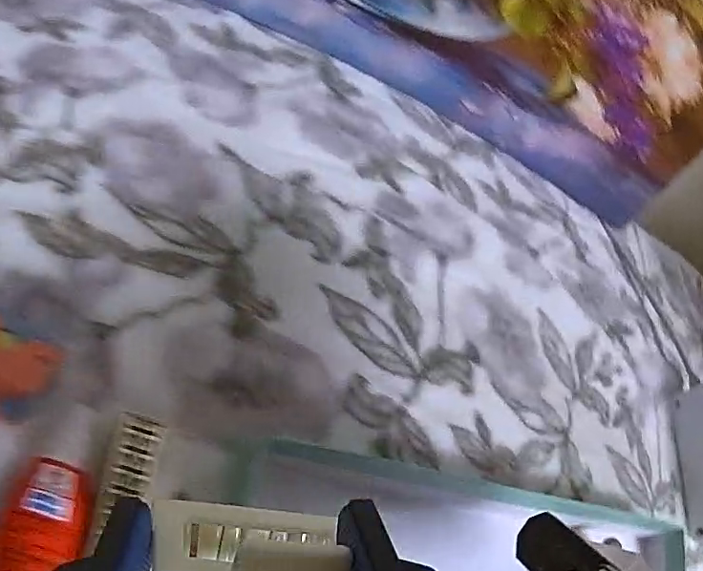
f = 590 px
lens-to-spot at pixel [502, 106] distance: 0.411 m
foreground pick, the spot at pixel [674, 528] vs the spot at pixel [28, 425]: the spot at pixel [28, 425]
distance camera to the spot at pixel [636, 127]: 0.411 m
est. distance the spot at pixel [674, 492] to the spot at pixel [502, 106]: 0.307 m
